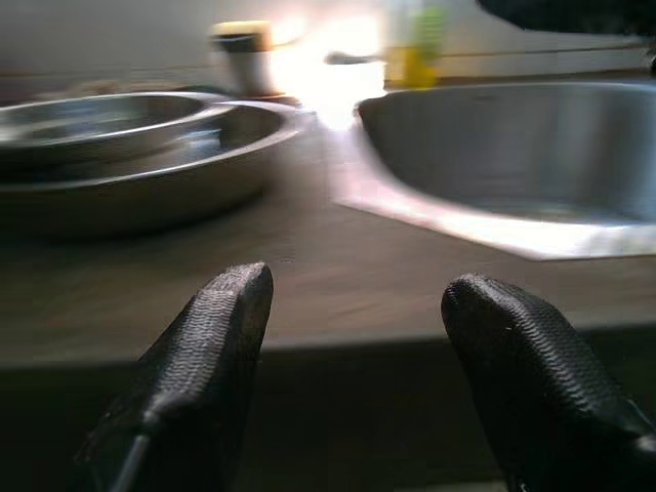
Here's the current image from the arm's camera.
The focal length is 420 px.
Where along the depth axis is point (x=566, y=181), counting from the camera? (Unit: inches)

23.6

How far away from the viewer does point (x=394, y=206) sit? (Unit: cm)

20.1

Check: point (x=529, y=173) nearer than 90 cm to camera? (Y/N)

Y

